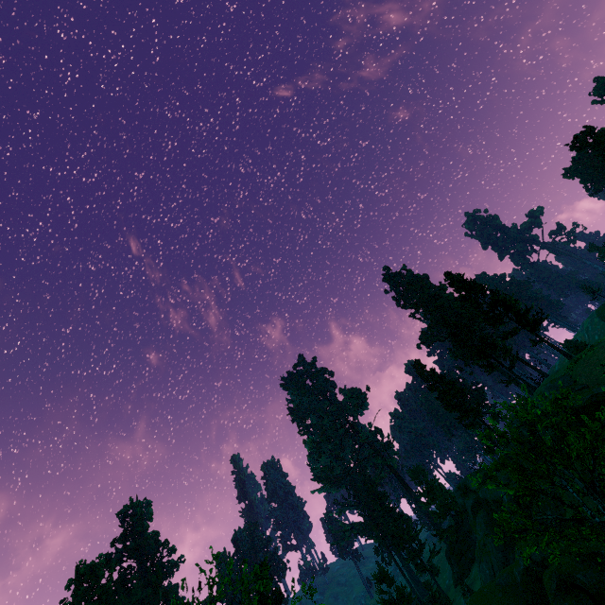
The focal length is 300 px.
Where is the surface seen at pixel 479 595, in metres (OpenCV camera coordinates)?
(15.20, 25.09, 25.94)

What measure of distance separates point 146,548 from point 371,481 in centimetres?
5667

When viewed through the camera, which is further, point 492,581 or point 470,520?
point 470,520

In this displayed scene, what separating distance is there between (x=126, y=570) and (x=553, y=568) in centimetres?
8545

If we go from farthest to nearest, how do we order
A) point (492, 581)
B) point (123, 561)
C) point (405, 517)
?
point (123, 561)
point (405, 517)
point (492, 581)

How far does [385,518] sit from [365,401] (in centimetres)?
2481

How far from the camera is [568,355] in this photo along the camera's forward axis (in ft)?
102

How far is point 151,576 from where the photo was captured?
6744 centimetres

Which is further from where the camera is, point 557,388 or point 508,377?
point 508,377

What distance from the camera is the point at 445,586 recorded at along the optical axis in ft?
207

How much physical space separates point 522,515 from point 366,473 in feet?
226

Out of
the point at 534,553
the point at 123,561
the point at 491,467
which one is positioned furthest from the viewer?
the point at 123,561

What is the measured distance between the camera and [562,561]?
69.5ft

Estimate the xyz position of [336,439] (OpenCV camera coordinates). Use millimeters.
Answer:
(8674, 35307, 78188)

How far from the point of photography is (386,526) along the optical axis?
214 ft

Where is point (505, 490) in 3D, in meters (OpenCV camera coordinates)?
(8.27, 7.66, 12.34)

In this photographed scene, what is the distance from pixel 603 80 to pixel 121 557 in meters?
160

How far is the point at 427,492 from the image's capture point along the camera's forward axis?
5581 centimetres

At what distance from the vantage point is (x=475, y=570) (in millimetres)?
51125

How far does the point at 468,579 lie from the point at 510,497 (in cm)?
3587

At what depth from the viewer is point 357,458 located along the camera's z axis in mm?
76625

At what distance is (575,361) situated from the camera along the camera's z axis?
28.4 m

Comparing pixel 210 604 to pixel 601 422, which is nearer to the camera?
pixel 210 604
